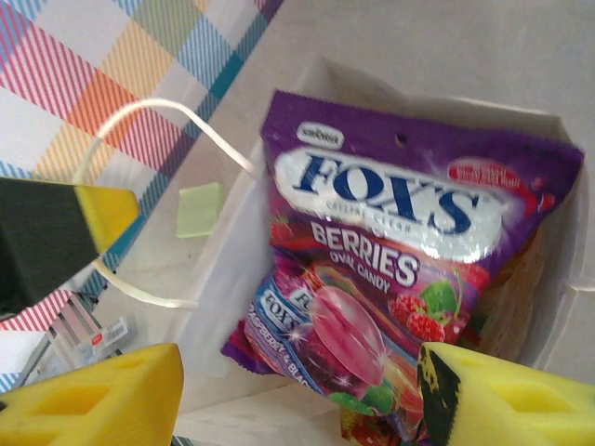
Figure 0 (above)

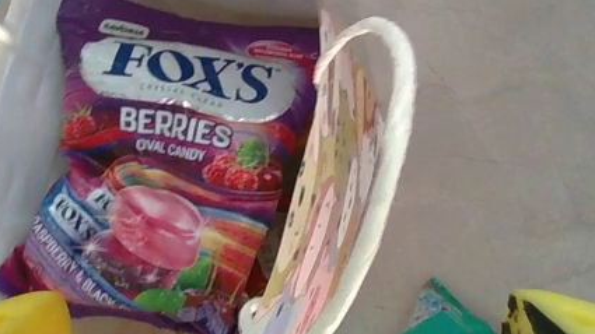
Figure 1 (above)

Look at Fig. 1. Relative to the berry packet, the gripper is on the right.
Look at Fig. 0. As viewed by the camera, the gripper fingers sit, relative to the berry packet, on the left.
